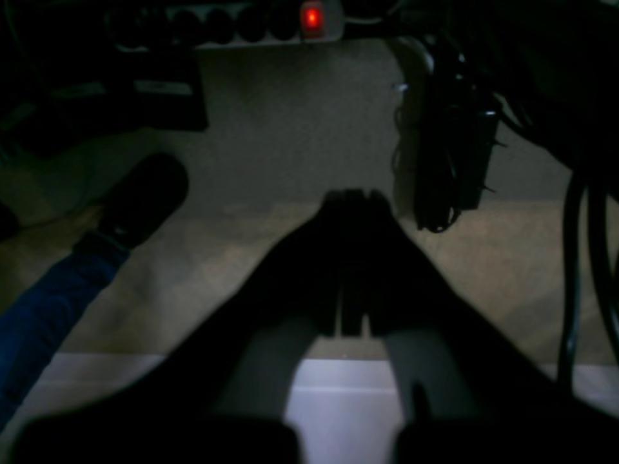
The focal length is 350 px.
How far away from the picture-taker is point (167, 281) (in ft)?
3.236

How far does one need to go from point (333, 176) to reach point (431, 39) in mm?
312

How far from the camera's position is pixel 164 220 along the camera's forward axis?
0.777 m

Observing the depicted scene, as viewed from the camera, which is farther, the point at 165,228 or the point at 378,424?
the point at 378,424

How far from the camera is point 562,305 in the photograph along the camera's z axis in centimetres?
91.0

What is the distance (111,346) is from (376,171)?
107.2 centimetres

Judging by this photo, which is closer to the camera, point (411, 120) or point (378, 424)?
point (411, 120)

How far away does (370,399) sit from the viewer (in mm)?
1111

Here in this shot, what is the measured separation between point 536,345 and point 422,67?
93.7 cm

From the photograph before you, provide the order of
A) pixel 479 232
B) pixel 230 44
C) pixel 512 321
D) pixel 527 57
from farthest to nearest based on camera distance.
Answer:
1. pixel 512 321
2. pixel 479 232
3. pixel 230 44
4. pixel 527 57

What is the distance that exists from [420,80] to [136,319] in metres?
1.027

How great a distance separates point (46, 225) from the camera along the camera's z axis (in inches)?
35.77

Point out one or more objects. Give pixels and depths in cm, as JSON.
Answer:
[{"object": "power strip", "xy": [250, 20], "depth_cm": 45.4}]

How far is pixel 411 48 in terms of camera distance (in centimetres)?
55.9

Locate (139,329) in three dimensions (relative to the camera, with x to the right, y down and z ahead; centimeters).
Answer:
(-52.3, 30.5, 114.7)

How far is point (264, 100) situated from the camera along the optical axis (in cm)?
64.9

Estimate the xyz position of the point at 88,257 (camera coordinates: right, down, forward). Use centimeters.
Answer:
(-43.3, 5.0, 73.7)

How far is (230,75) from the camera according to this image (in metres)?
0.628
